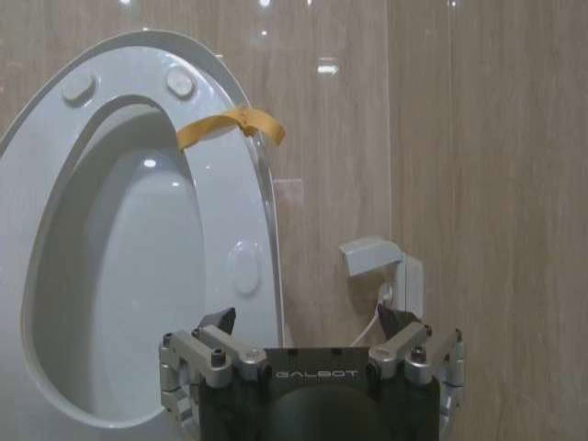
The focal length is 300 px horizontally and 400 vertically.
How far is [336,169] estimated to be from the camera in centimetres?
67.8

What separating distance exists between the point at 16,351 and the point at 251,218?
26.4 cm

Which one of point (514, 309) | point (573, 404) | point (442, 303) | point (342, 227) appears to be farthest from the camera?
point (342, 227)

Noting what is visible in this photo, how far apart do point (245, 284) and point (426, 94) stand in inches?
18.58

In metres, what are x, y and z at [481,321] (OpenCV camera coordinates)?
(0.286, 0.114, 0.456)

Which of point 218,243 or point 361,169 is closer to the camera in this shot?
point 218,243

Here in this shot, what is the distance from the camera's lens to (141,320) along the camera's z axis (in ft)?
1.276

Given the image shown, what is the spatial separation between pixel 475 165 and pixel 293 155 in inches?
14.28

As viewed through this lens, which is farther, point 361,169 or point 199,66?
point 361,169

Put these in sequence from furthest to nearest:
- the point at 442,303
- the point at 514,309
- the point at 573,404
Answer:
the point at 442,303
the point at 514,309
the point at 573,404

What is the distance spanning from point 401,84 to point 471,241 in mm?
341

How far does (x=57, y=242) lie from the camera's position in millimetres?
354

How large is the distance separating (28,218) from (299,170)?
46.9 centimetres

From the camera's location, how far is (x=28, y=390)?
30.2 cm

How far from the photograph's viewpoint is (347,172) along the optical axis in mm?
678

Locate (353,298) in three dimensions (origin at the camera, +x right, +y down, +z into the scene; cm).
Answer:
(12.6, 12.6, 66.7)

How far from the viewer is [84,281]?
379mm

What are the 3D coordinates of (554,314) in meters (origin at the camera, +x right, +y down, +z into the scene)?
(0.291, 0.078, 0.333)

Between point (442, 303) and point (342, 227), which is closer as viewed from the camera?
point (442, 303)

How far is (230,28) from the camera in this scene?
69.1cm

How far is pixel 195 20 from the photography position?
0.688 metres

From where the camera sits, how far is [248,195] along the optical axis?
13.93 inches

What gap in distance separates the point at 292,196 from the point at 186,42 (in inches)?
12.45
